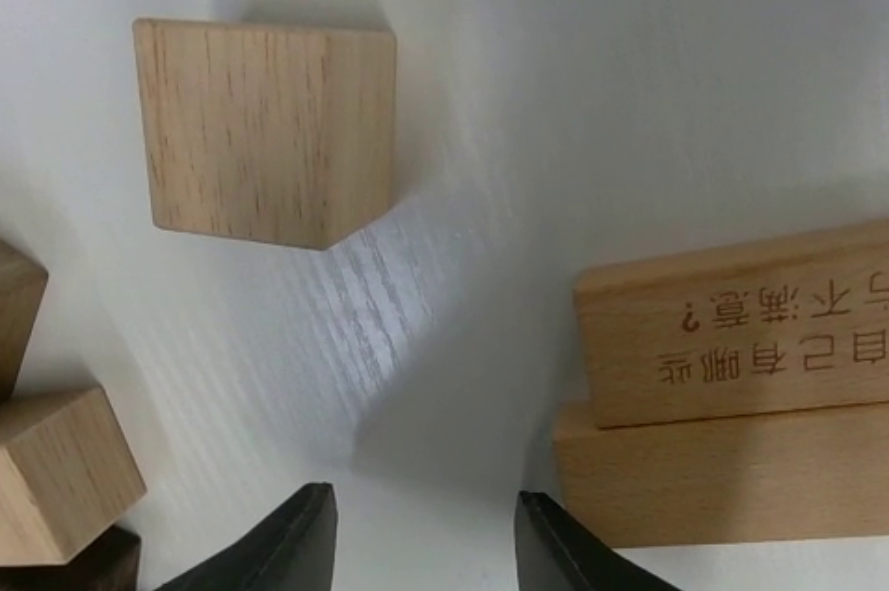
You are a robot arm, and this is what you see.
Prompt: Were this image turned on its side clockwise, would the light tan wood block at 266,121 be shown above or below the tan cube at 39,474?
Response: Below.

Prompt: If someone pokes the right side of the light tan wood block at 266,121 from the camera's perspective, does it slide closer or farther with respect to the tan cube at 39,474?
Response: Closer.

Prompt: If this were one lens of a stereo pair, which would show the larger disparity between left and right images: the tan cube at 39,474 or the light tan wood block at 266,121?
Response: The light tan wood block.

Prompt: Suppose someone insists the tan cube at 39,474 is not farther from the camera than the light tan wood block at 266,121. Are they wrong or right?
Response: Wrong.

